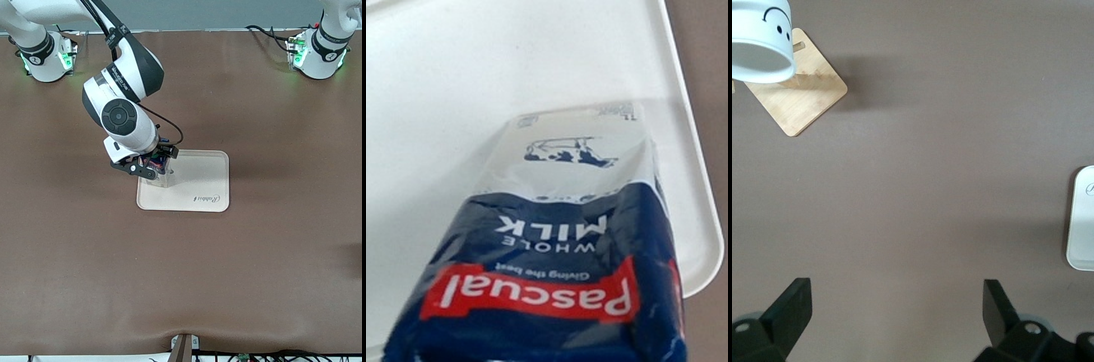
In the actual world, the milk at pixel (556,319) is how far from the spot at (382,121)? No need to be exact.
Approx. 21 cm.
For this image, determine the depth of the spot at (577,248). No need to be exact.
Approx. 14 cm.
Would the spot at (564,138) be farther from the viewpoint than the milk at pixel (556,319)? True or false?
True.
What is the depth value of the spot at (541,104)? No need to be exact.
Approx. 28 cm.
